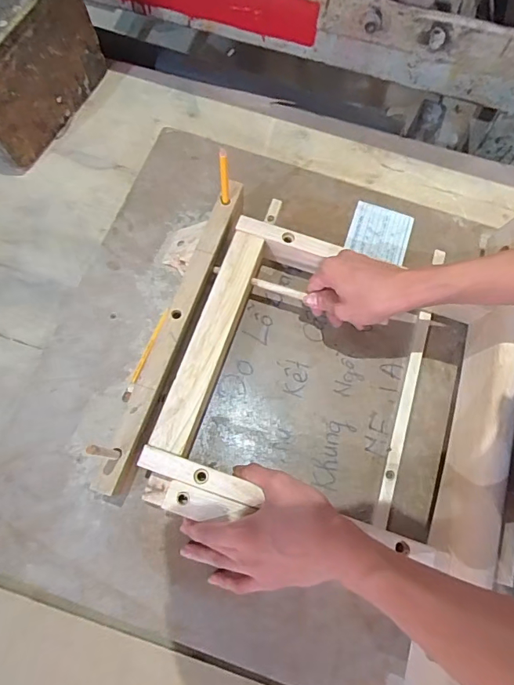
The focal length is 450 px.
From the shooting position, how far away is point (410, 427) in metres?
0.49

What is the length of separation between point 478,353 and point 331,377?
0.521 ft

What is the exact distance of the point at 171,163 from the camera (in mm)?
596

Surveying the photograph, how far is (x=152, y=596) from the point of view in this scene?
428 mm

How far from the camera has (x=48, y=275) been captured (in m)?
0.55

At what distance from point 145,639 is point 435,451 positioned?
0.35 m

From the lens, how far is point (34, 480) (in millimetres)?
457

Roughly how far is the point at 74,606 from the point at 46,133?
1.881 ft

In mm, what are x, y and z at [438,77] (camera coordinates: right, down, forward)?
(259, -378, 637)

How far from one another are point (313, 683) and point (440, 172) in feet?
2.08

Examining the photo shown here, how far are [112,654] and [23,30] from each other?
664mm

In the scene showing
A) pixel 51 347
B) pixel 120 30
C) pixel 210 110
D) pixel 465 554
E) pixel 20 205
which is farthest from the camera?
pixel 120 30

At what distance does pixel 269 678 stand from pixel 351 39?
776 millimetres

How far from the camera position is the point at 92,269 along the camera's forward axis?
54.5 cm

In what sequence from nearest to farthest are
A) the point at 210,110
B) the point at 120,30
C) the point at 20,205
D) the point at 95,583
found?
the point at 95,583
the point at 20,205
the point at 210,110
the point at 120,30

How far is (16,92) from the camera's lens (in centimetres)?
53.1

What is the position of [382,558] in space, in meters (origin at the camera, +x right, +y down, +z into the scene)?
(0.090, 0.155, 0.320)

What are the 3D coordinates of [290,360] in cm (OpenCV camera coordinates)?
(3.8, 2.1, 51.3)

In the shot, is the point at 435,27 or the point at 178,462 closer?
the point at 178,462

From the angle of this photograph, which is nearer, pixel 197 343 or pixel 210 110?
pixel 197 343

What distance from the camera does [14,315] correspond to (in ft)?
1.75

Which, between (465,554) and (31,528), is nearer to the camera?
(465,554)

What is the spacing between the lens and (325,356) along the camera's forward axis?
0.52 meters
